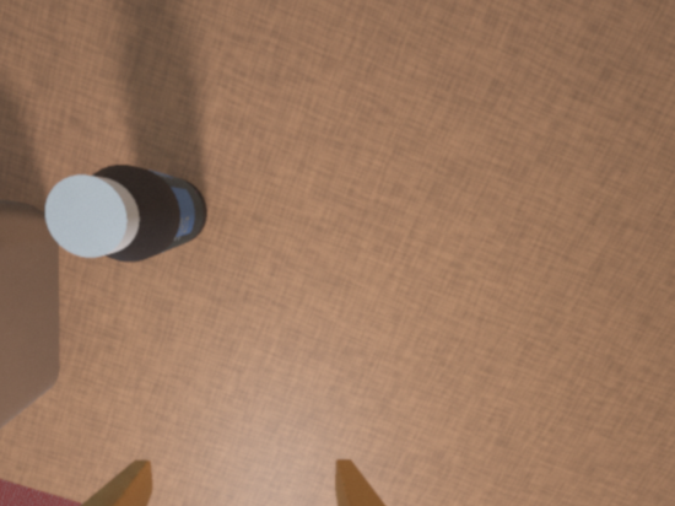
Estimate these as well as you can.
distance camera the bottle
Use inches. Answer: 5.7 inches
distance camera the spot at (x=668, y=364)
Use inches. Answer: 11.6 inches
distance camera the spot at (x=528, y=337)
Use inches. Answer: 11.4 inches
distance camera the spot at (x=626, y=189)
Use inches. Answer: 10.5 inches
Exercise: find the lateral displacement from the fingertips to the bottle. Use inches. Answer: left 2.0 inches
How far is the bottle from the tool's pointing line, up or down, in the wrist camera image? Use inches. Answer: up 2.3 inches
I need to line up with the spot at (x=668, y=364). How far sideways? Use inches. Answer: right 11.7 inches
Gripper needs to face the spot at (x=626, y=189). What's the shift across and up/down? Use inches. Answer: right 9.5 inches / up 2.9 inches
